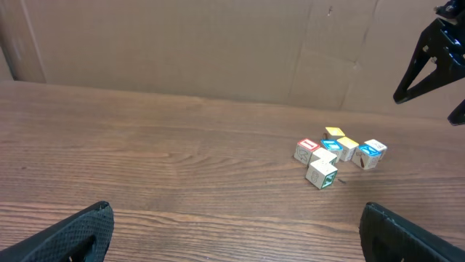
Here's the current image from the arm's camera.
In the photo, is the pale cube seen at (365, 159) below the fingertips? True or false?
false

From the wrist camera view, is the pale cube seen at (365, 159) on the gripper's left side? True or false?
false

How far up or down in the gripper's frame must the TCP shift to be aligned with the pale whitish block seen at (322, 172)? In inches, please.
down 5.3 in

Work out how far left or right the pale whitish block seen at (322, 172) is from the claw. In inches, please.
right 5.2 in

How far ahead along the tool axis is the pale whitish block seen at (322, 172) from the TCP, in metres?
roughly 0.217 m

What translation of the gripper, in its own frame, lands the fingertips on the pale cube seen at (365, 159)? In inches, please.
right 9.1 in; down 5.9 in; forward 10.9 in

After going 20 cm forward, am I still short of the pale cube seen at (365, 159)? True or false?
true

